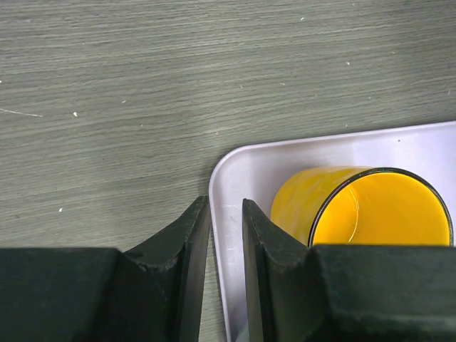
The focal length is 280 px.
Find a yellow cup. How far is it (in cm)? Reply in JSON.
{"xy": [363, 214], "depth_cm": 22.4}
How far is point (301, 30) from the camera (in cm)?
22.9
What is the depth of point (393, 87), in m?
0.244
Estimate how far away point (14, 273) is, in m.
0.032
